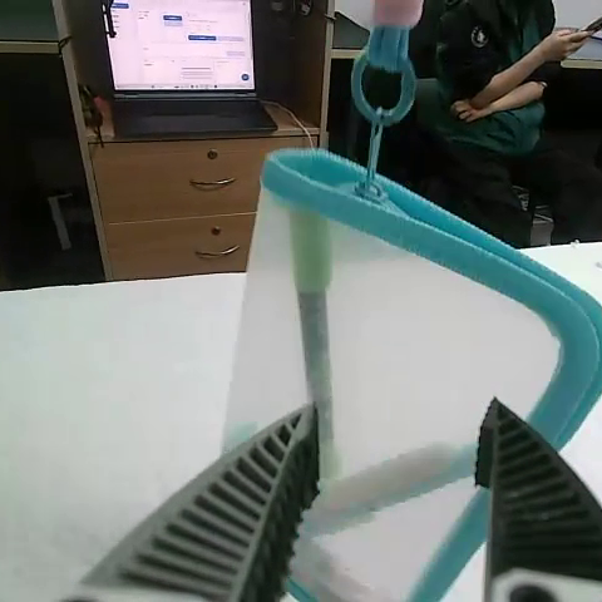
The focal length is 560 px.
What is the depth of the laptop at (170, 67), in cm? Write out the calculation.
True size ≈ 32.0 cm
Edge pixels: (112, 72), (252, 61)
Size in the image = √((252 − 112)² + (72 − 61)²) = 140 px
Depth = focal length × true size / size in the image = 560 × 32.0 / 140 = 128.0 cm
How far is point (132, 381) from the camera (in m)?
0.441
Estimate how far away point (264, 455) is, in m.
0.105
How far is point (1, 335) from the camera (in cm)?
47.4
